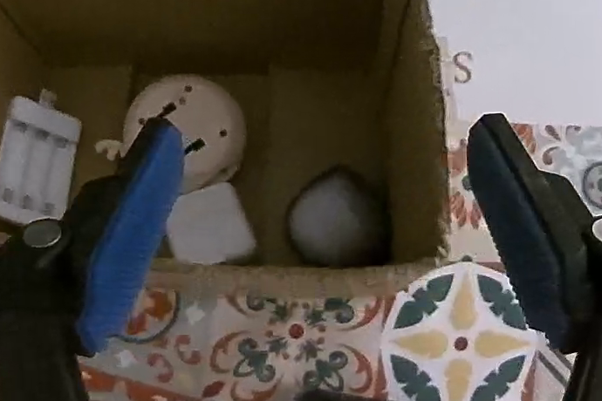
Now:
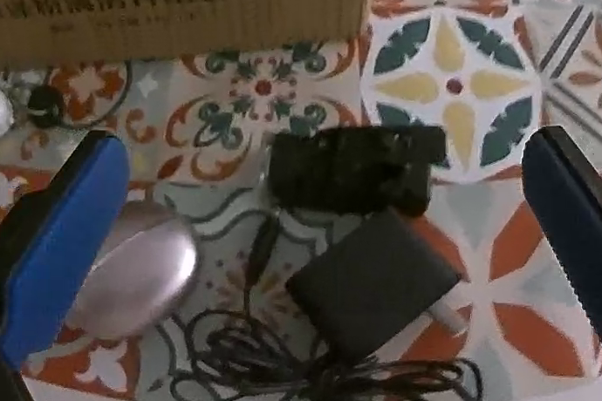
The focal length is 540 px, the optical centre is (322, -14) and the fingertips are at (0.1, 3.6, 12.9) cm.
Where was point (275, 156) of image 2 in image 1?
[300, 399]
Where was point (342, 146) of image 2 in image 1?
out of view
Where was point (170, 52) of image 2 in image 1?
[216, 287]
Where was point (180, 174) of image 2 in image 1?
[221, 396]
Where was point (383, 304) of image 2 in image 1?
out of view
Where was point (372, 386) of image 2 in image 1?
out of view
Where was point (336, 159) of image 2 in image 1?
out of view
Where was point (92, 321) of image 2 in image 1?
out of view
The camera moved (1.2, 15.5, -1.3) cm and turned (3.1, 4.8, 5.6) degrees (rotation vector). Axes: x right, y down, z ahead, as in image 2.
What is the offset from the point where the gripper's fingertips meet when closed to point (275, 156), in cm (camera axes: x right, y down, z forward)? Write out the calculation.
In image 1: (300, 399)
Lens distortion: too large to triangulate
Estimated depth ≈ 20.8 cm
Right of the camera ≈ -1.9 cm
Down from the camera ≈ 6.8 cm
Offset = (right, down, depth) − fingertips = (-1.9, 6.8, 20.8) − (0.1, 3.6, 12.9) = (-2.0, 3.2, 7.9) cm
Between the fingers? no
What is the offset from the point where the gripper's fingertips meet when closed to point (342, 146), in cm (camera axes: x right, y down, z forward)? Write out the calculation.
In image 1: out of view, so can't triangulate
Estimated depth ≈ 19.6 cm
Right of the camera ≈ 0.8 cm
Down from the camera ≈ 6.0 cm
Offset = (right, down, depth) − fingertips = (0.8, 6.0, 19.6) − (0.1, 3.6, 12.9) = (0.7, 2.4, 6.7) cm
Between the fingers? no
